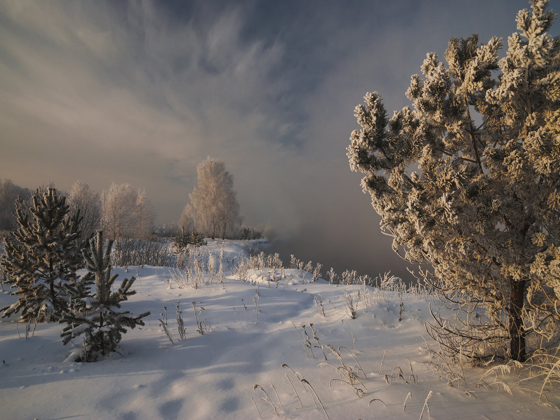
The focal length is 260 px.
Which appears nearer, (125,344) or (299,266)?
(125,344)

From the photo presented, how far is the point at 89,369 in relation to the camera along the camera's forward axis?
8.71 feet

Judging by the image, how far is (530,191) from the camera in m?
2.54

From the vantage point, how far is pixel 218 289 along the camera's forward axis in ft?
19.7

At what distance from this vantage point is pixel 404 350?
333cm

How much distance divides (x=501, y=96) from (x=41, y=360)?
5286mm

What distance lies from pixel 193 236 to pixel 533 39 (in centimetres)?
2053

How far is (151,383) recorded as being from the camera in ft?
8.34

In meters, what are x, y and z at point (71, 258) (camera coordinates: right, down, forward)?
(-3.75, 0.88, 4.50)

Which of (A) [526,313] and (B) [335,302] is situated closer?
(A) [526,313]

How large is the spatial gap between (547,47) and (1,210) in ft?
122

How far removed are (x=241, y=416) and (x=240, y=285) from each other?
440cm

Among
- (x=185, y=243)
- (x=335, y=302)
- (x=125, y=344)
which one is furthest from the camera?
(x=185, y=243)

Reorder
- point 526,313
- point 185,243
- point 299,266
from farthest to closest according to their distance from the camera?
point 185,243, point 299,266, point 526,313

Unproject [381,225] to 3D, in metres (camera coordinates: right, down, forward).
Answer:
(1.21, 0.18, 3.12)

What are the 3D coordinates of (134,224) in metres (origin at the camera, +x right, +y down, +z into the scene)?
(-14.57, 1.42, 25.24)

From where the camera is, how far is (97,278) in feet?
10.1

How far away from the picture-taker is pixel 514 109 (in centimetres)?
256

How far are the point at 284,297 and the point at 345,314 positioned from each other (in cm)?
166

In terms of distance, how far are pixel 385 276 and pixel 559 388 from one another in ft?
12.3

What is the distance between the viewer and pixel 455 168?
2733 millimetres

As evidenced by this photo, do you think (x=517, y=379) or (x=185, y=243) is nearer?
(x=517, y=379)

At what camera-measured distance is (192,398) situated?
7.75 feet
